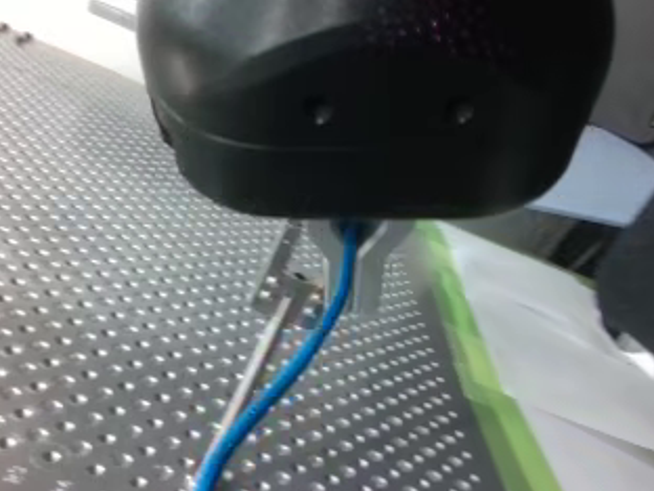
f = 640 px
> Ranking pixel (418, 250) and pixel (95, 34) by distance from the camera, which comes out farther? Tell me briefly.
Farther: pixel (95, 34)
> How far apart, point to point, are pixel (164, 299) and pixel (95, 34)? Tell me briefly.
roughly 94.8 cm
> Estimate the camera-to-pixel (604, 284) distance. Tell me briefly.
I'd say 90.5 cm.
